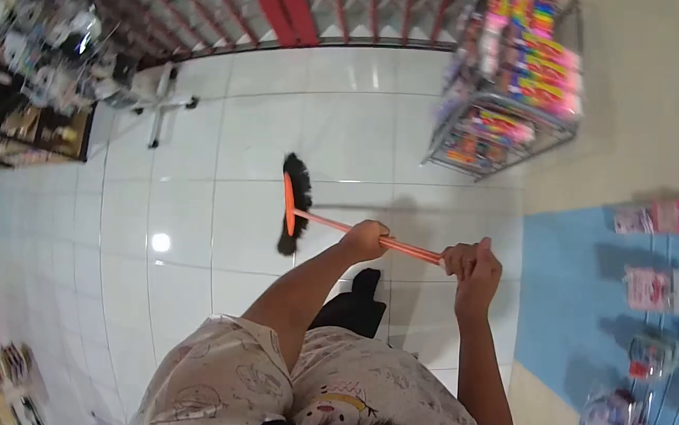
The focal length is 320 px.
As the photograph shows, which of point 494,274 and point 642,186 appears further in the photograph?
point 642,186

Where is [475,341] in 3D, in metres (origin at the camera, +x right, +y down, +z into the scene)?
(0.175, 0.172, 0.374)

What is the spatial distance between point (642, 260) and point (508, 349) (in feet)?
2.88

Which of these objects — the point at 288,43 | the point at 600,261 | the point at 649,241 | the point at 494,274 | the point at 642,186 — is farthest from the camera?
the point at 288,43

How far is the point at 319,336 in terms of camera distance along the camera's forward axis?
552 mm

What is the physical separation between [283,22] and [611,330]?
160.5 centimetres

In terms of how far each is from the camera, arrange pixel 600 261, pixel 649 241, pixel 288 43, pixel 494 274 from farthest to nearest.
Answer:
pixel 288 43, pixel 600 261, pixel 649 241, pixel 494 274

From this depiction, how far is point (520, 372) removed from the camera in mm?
1090

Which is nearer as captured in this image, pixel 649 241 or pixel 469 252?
pixel 469 252

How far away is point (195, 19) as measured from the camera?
3.747 ft

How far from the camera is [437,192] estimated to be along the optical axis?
1.25m

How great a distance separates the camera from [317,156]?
136.1cm

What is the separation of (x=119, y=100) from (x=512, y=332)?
6.213ft

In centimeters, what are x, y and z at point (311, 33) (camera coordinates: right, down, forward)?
(-14.1, -78.3, 126.0)

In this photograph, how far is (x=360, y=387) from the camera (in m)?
0.23

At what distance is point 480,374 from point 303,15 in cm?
132.9

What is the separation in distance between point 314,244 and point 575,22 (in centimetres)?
118.7

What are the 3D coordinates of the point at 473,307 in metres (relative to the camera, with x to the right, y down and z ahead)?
(0.170, 0.124, 0.376)

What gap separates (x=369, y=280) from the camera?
4.209 ft

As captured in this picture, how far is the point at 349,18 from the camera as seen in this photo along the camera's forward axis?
119.4cm

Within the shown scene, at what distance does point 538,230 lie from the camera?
3.461 ft

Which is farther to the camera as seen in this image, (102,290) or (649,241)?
(102,290)

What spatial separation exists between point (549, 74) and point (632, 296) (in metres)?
0.49
